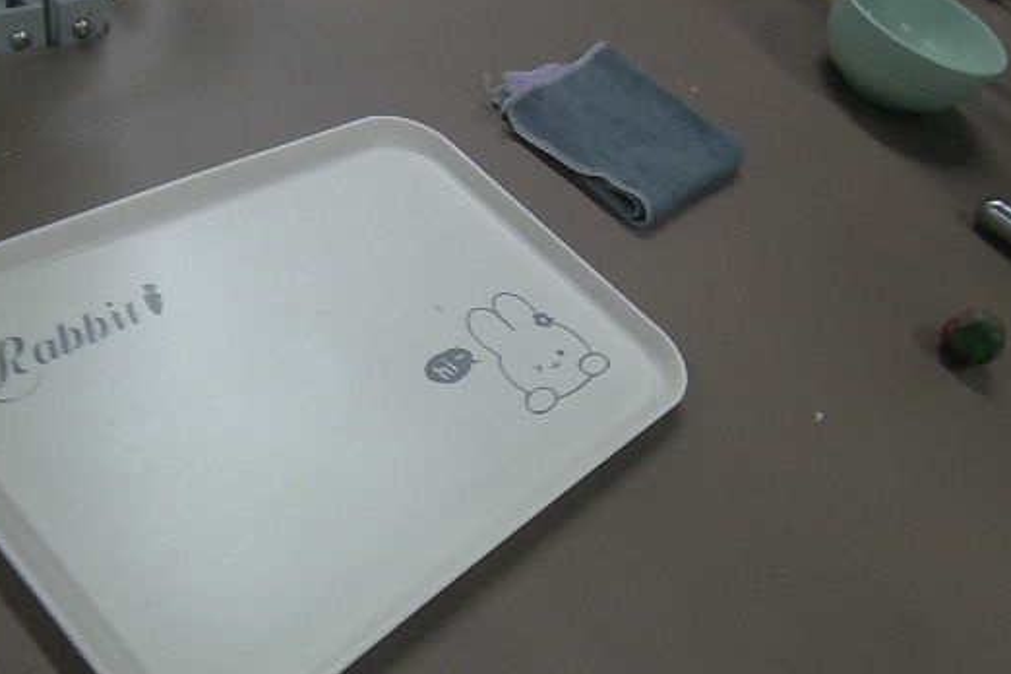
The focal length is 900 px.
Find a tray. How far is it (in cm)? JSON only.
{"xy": [243, 403], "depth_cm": 36.7}
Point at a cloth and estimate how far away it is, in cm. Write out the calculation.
Position in the image: (638, 148)
Opposite edges: (535, 69), (701, 194)
Size in pixels = √((701 − 535)² + (194 − 69)²) = 208 px
Real size ≈ 12.8 cm
Depth = focal length × real size / size in pixels = 900 × 12.8 / 208 = 55.4 cm
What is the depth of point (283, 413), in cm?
36.9
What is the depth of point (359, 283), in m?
0.422
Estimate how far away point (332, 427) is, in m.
0.372
